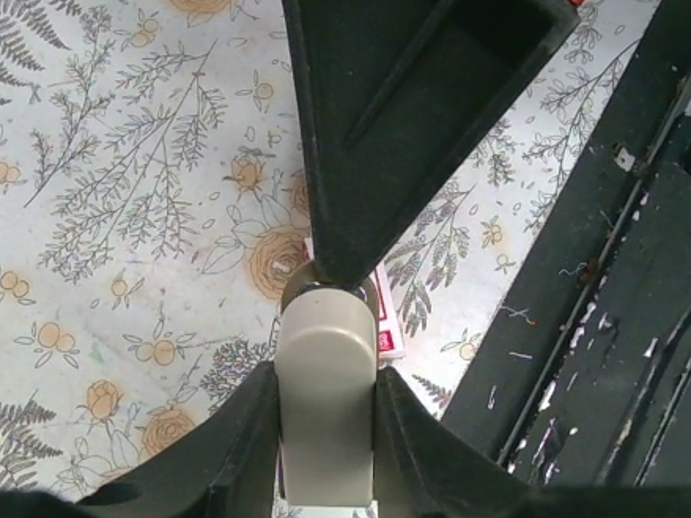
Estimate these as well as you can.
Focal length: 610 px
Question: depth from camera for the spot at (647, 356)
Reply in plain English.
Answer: About 31.4 cm from the camera.

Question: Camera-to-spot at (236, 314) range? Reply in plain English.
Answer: It's about 31.7 cm away.

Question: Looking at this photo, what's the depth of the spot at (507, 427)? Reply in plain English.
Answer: About 31.3 cm.

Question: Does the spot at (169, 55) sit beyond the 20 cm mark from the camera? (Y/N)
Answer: Y.

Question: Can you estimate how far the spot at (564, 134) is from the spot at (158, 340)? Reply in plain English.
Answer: Somewhere around 24.5 cm.

